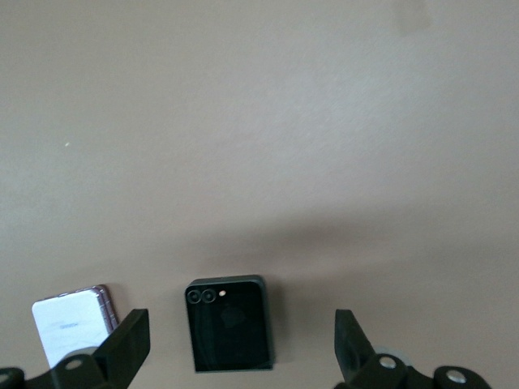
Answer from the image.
Quick one: lateral offset from the jaws to the small black phone at pixel (228,307)? Round it. Tell me briefly.

0.02 metres left, approximately.

Still short of the small black phone at pixel (228,307) after the jaws advance 0.05 metres straight ahead? (Y/N)

Y

